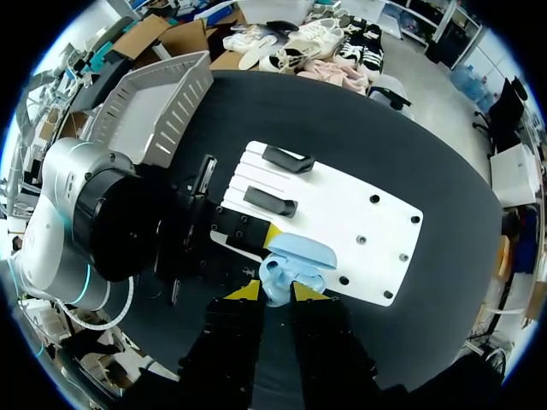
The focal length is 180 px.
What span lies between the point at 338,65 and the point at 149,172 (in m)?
0.663

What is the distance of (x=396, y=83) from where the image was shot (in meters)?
0.980

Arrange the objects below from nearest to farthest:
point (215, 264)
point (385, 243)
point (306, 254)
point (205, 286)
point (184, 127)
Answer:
point (306, 254), point (215, 264), point (385, 243), point (205, 286), point (184, 127)

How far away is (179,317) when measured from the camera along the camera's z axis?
255 millimetres

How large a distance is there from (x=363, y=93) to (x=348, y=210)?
446 mm

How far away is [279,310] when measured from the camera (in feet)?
0.792

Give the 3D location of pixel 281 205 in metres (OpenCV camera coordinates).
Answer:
(0.005, -0.011, 0.219)

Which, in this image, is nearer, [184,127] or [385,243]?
[385,243]

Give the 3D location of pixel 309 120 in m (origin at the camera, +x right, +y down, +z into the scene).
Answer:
(0.052, -0.151, 0.259)

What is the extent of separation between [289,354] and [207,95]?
0.504 meters

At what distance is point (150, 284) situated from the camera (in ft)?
0.870

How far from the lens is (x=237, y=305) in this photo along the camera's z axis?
8.4 cm

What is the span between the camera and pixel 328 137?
25.4cm

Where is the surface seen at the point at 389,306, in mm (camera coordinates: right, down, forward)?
(180, 148, 222)

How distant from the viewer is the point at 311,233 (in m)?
0.236

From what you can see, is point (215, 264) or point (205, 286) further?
point (205, 286)

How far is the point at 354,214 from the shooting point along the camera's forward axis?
0.232 meters

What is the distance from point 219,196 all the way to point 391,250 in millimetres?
270

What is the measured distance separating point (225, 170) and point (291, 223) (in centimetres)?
13.1

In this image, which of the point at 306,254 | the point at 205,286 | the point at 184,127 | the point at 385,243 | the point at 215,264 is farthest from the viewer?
the point at 184,127

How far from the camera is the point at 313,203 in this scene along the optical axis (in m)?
0.239

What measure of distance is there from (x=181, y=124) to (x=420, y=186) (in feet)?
1.416

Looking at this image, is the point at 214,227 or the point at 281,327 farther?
the point at 281,327
